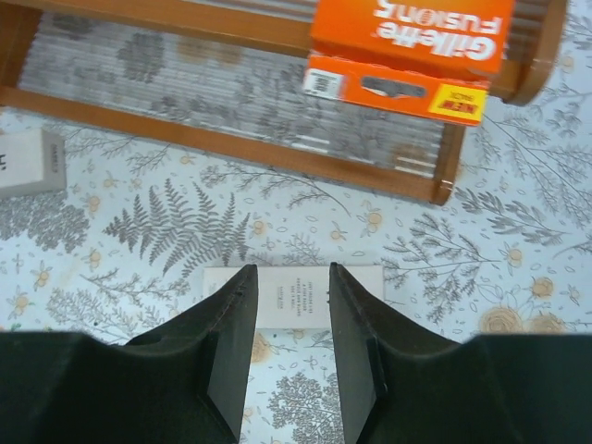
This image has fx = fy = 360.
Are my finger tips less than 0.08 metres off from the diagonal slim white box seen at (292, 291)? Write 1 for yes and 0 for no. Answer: 0
